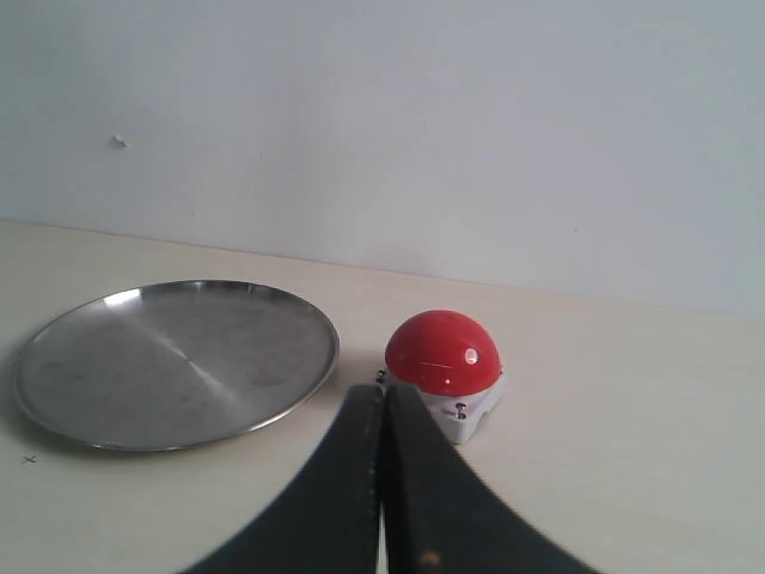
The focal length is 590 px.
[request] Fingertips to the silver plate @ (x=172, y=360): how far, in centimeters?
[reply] 42.9 cm
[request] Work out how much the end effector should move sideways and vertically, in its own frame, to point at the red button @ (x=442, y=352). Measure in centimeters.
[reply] 4.7 cm right, 13.7 cm down
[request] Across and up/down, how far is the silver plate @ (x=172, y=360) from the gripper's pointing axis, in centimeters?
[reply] 17.5 cm left, 17.9 cm down
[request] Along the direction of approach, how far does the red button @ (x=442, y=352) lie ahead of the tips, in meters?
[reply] 0.282 m
